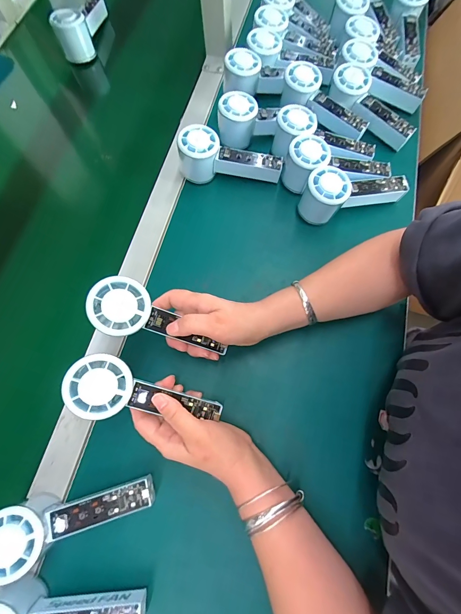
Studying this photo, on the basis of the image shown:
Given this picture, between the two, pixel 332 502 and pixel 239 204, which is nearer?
pixel 332 502

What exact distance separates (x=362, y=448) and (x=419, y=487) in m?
0.13

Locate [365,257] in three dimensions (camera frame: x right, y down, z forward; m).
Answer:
(0.157, -0.057, 0.342)

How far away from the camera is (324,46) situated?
52.1 cm

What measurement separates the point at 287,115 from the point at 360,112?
131 millimetres

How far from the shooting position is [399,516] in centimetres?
21.9

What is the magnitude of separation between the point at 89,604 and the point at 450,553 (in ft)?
1.02

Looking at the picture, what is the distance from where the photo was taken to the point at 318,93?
466 millimetres

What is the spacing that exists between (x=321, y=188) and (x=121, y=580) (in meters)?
0.50

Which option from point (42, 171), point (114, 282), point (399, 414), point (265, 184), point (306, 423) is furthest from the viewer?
point (42, 171)

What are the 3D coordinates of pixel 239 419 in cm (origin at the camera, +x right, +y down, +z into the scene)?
(1.1, 13.6, 35.8)

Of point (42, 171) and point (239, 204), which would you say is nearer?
point (239, 204)

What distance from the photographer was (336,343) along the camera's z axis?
37.1cm

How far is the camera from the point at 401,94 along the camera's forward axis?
493mm

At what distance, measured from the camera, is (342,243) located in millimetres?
479

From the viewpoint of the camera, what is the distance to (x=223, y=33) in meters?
0.52

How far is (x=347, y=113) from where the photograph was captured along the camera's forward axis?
470mm

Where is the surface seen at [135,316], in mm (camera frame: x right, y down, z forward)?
(-94, 9, 300)

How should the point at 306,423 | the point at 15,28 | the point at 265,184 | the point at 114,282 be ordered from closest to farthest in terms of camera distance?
the point at 114,282, the point at 306,423, the point at 265,184, the point at 15,28

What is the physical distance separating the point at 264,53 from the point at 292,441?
0.58 m

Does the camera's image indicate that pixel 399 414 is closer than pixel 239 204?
Yes

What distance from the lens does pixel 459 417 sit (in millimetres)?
209

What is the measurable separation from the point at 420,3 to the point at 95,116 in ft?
2.58
